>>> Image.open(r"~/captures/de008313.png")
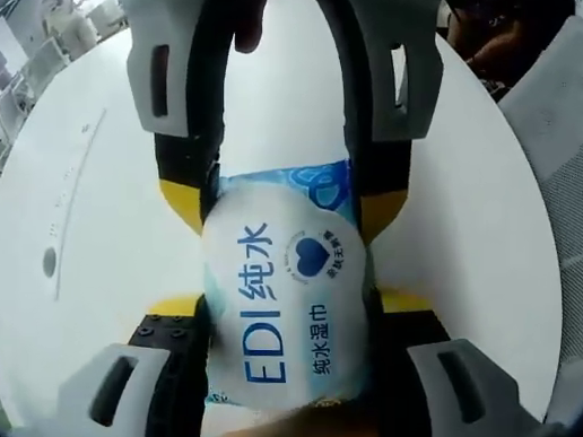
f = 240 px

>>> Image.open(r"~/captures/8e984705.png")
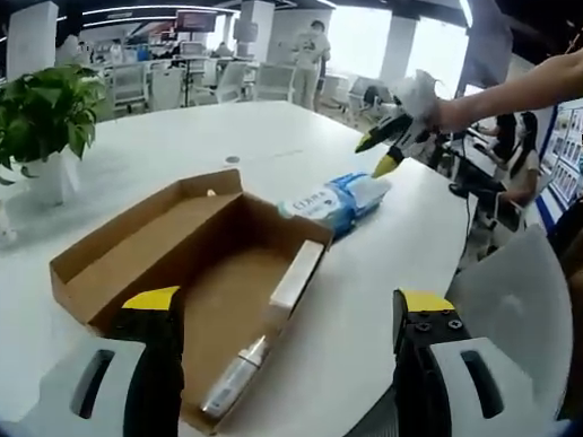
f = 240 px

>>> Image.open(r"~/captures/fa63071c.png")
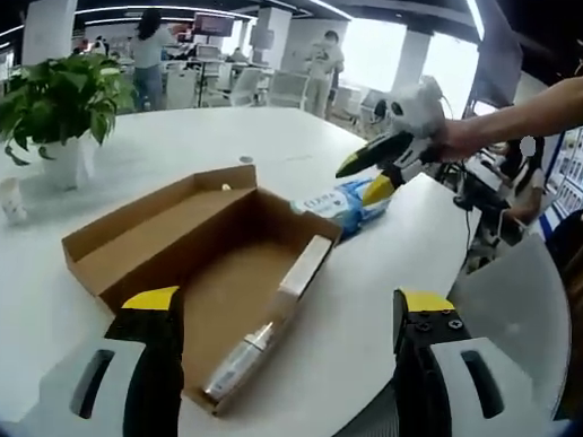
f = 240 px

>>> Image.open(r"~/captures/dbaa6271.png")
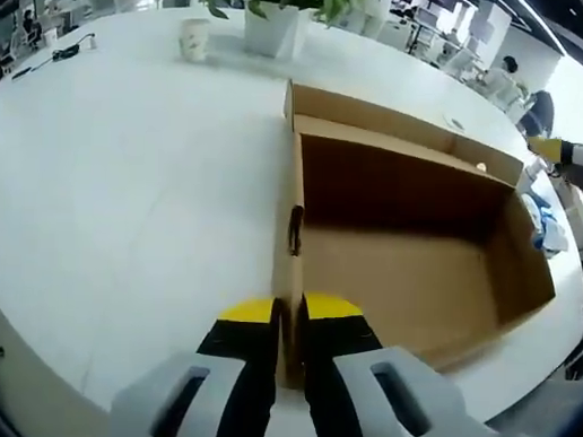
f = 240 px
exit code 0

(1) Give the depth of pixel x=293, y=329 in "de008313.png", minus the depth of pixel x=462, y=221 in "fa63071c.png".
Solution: -551mm.
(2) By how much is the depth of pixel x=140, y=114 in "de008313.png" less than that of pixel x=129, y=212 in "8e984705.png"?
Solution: 257mm.
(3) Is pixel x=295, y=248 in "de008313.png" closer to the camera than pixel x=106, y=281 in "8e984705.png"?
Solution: Yes.
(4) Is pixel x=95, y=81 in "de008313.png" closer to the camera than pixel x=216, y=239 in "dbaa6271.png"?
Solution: No.
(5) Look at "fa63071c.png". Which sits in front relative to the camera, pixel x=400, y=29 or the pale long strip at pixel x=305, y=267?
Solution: The pale long strip at pixel x=305, y=267.
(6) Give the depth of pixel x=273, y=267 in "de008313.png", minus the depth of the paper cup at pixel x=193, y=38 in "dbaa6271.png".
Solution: -216mm.
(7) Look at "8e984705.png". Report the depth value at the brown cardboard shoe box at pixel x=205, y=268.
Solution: 332mm.
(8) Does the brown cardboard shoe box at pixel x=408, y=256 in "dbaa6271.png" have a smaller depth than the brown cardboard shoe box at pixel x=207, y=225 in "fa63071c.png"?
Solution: Yes.
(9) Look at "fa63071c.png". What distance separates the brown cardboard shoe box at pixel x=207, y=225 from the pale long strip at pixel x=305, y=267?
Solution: 139mm.
